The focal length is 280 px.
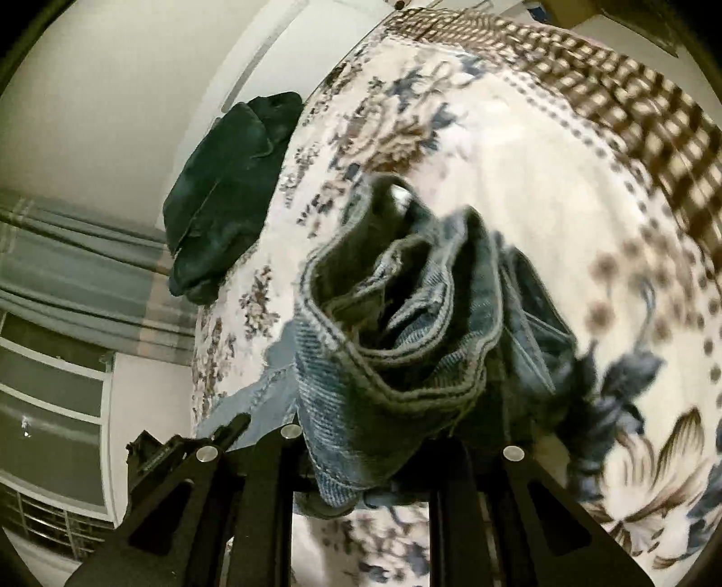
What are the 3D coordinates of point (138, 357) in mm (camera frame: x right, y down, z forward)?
(-1339, 311, 1278)

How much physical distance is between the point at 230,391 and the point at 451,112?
0.828 m

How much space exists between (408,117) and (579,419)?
481mm

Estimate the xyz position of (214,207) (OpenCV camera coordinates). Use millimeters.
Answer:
(-543, -372, 897)

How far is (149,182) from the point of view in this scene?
4.098 feet

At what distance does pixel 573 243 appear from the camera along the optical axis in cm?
17.4

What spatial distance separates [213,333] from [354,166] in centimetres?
84.1

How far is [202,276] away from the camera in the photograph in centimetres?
100.4

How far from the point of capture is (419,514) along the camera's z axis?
223 mm

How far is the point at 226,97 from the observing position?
38.42 inches

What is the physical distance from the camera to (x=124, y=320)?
119.7cm

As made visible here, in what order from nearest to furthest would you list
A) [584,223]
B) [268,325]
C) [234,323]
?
[584,223]
[268,325]
[234,323]

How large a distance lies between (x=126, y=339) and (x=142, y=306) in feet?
0.804

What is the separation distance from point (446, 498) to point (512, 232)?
240 mm

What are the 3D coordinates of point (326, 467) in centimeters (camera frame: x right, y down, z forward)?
(-0.9, 4.3, 6.5)

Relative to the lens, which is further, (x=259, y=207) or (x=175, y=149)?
(x=175, y=149)

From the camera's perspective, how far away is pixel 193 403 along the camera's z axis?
1.084m

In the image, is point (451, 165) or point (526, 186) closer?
point (526, 186)

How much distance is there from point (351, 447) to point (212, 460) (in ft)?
0.131

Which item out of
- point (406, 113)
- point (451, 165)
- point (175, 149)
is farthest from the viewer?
point (175, 149)

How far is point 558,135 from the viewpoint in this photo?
7.35 inches

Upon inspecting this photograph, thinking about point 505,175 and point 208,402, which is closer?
point 505,175

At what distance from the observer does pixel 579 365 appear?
15.5 cm
